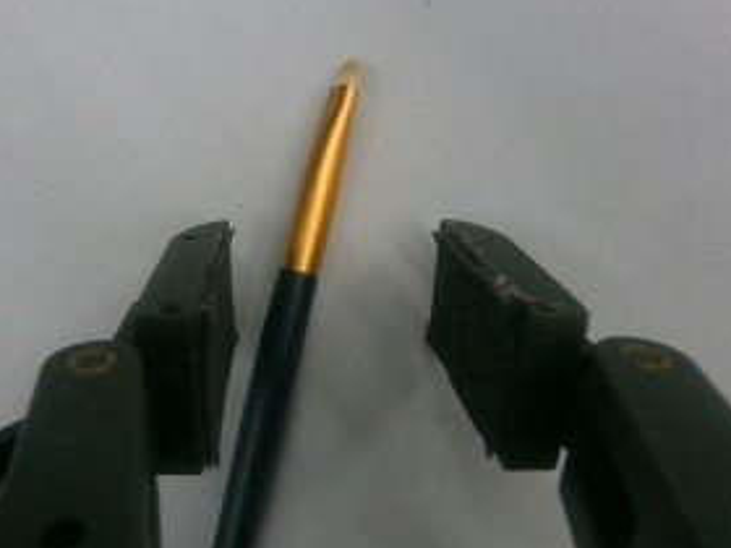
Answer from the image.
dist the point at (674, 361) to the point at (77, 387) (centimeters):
7.1
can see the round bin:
No
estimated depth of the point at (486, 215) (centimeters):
11.3
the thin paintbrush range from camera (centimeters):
10.4
